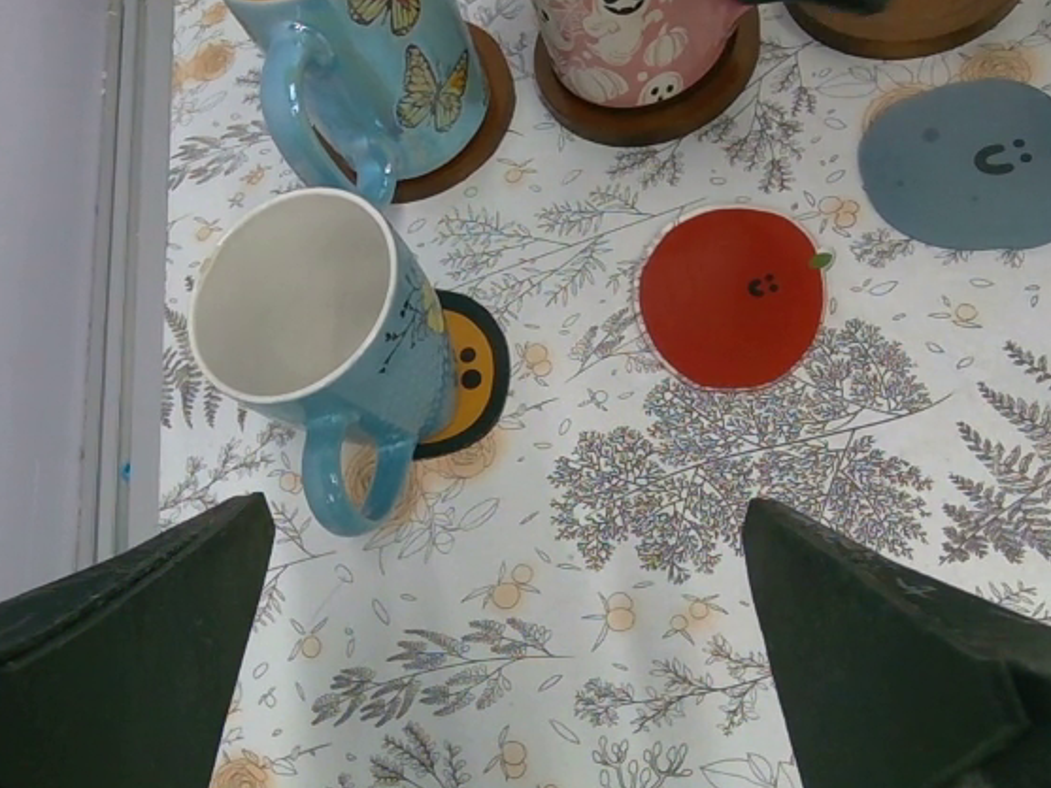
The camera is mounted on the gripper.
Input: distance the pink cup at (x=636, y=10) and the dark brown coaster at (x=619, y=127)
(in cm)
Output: 6.6 cm
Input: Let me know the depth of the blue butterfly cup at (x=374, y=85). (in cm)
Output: 33.8 cm
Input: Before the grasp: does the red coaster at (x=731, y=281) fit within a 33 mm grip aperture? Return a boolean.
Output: false
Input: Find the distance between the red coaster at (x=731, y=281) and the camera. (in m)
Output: 0.349 m
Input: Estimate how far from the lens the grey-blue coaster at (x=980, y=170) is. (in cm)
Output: 33.4 cm
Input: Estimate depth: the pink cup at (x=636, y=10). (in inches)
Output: 12.6 in
